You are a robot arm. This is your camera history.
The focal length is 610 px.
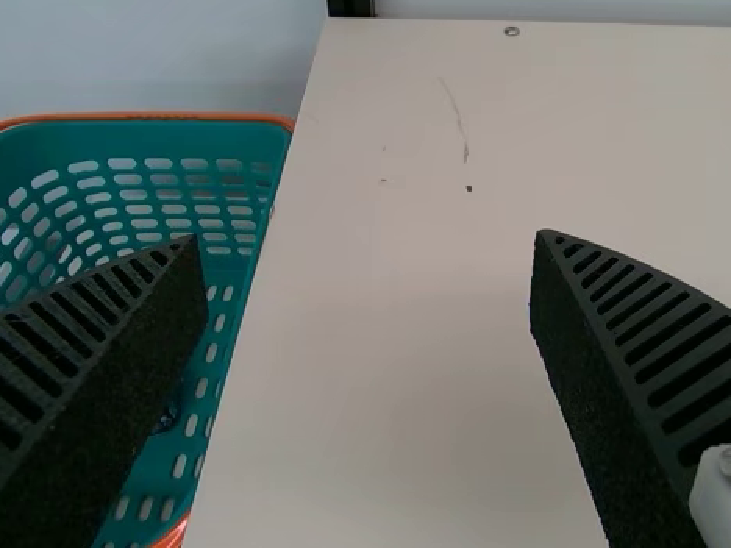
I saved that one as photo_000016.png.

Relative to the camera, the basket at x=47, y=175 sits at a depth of 56.8 centimeters.
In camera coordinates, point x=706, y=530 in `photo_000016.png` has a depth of 6.5 centimeters.
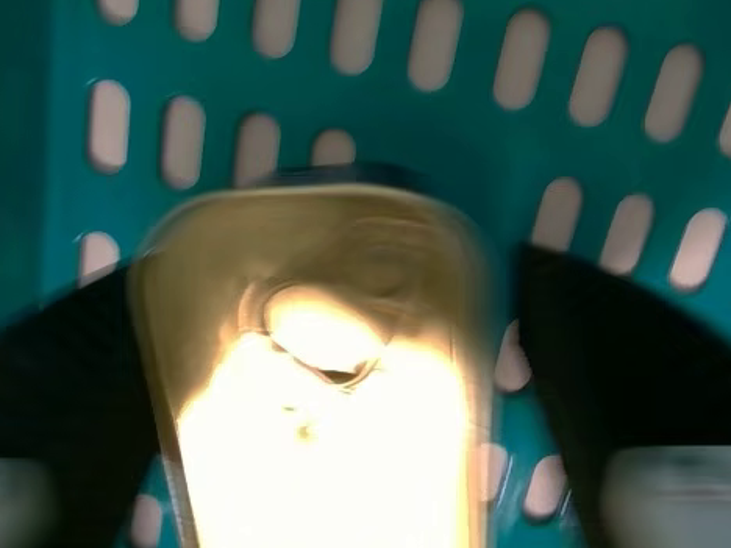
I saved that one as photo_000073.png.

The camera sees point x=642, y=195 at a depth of 13.2 centimeters.
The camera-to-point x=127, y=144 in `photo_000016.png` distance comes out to 57.1 centimeters.
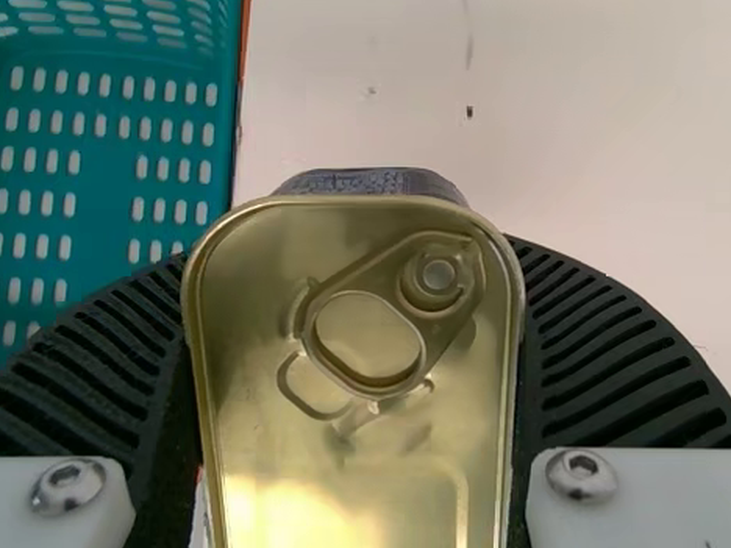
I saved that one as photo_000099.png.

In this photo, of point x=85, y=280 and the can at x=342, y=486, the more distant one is point x=85, y=280.
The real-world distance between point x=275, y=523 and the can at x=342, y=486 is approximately 1.4 centimeters.
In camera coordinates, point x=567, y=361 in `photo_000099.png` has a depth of 9.1 centimeters.
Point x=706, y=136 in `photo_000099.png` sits 36.6 centimeters from the camera.
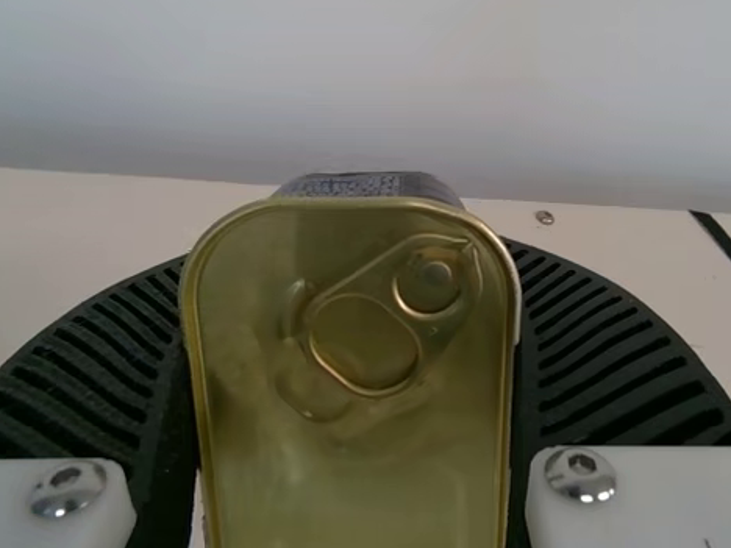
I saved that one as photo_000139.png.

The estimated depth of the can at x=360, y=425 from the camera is 10.5 centimeters.
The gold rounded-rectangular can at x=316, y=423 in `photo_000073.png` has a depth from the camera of 11.7 centimeters.
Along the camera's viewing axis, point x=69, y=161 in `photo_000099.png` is 54.6 centimeters out.
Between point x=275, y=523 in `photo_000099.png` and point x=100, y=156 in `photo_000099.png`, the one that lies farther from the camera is point x=100, y=156 in `photo_000099.png`.
